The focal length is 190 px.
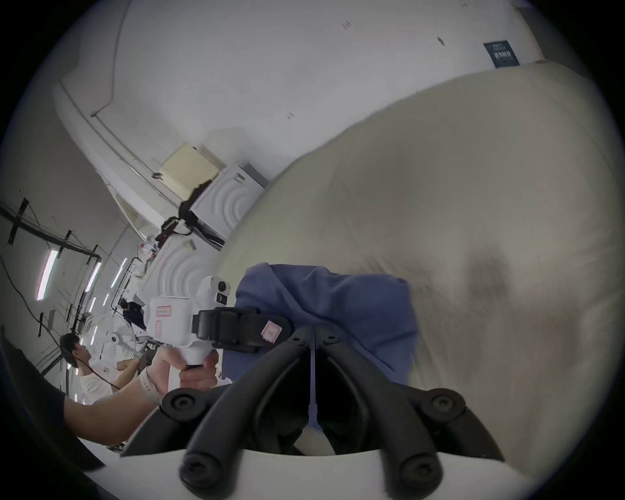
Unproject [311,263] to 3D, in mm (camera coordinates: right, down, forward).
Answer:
(-2, 24, 323)

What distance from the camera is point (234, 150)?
4.449 ft

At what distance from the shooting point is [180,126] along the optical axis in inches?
47.73

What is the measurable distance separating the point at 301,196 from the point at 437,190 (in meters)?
0.434

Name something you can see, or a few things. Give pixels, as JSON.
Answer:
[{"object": "shirt", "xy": [341, 310]}]

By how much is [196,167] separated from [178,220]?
595 millimetres

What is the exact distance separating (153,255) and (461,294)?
1.478 meters

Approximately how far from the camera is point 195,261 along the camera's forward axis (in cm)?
103.8

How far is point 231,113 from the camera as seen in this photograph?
1033mm

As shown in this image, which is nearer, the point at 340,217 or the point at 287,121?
the point at 340,217

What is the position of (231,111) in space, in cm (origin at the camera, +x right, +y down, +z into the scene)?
(-59.5, -102.1, 101.9)

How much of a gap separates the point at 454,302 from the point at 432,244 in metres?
0.073

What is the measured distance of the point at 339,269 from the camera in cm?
26.8

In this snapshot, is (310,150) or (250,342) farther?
(310,150)

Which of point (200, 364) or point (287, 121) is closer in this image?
point (200, 364)

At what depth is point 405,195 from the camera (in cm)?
25.4

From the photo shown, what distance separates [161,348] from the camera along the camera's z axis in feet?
0.576

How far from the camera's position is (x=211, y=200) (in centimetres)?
115.1
